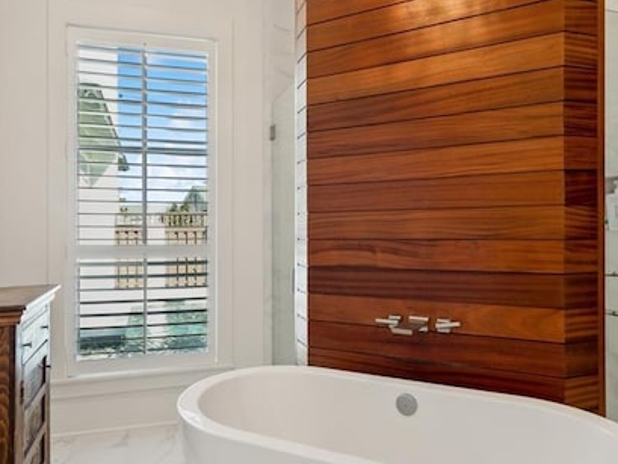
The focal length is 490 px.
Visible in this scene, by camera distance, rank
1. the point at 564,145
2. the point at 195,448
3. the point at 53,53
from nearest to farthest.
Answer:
the point at 195,448 → the point at 564,145 → the point at 53,53

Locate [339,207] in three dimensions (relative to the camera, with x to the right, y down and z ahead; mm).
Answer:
(128, -104, 2152)

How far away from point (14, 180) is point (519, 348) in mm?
2682

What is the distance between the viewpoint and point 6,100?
2707 millimetres

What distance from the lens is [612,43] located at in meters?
2.13

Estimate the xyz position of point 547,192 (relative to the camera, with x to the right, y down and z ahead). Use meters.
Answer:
(0.82, -0.13, 1.73)

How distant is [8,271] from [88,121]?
97 centimetres

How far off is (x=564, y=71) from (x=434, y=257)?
0.77 m

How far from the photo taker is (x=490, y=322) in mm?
1837

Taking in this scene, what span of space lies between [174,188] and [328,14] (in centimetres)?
141

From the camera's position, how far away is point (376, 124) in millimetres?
2057

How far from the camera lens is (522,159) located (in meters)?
1.77

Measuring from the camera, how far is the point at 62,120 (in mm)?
2797

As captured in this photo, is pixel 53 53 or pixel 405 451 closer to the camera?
pixel 405 451

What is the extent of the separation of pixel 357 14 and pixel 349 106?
39cm

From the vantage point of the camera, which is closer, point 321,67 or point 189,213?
point 321,67

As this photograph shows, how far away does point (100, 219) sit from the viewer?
2.86m

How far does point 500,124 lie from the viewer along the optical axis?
181 centimetres

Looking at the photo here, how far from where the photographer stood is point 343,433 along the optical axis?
6.20 feet

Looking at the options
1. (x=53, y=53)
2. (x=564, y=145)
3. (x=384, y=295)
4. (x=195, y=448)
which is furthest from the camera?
(x=53, y=53)

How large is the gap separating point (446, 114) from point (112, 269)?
6.75 ft

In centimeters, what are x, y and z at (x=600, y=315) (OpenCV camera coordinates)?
(102, 29, 177)

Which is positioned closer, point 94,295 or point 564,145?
point 564,145
